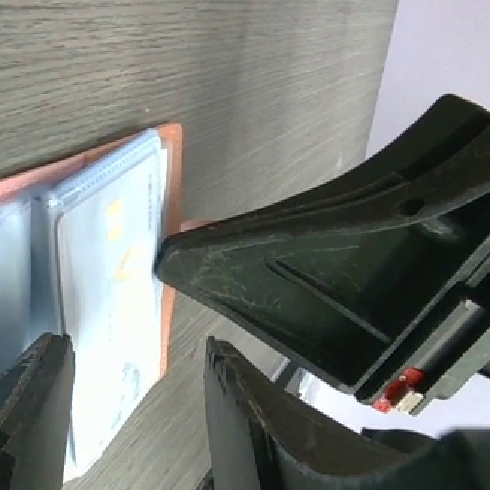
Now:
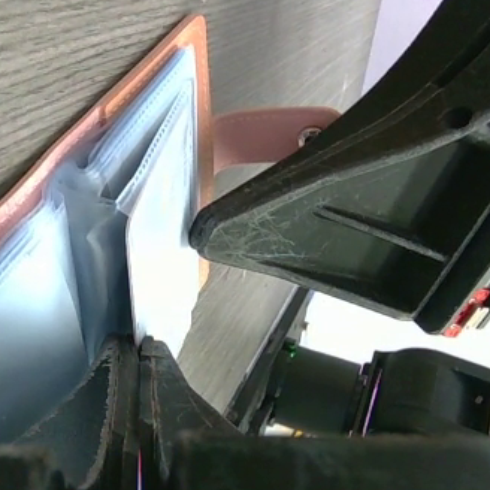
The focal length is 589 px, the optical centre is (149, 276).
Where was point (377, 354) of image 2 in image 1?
[364, 432]
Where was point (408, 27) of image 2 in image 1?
[408, 106]
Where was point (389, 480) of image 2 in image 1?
on the gripper
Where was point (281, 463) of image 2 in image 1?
on the gripper
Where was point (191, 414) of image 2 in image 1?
on the gripper
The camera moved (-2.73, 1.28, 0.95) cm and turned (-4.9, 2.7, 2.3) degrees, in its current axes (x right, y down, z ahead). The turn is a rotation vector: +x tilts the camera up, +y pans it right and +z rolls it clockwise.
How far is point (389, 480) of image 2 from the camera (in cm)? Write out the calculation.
Same point in image 1: it moves with the camera, so can't triangulate
Depth by eye: about 3.3 cm
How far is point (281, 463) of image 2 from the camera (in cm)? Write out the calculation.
Same point in image 1: it moves with the camera, so can't triangulate
Depth by eye: about 3.3 cm
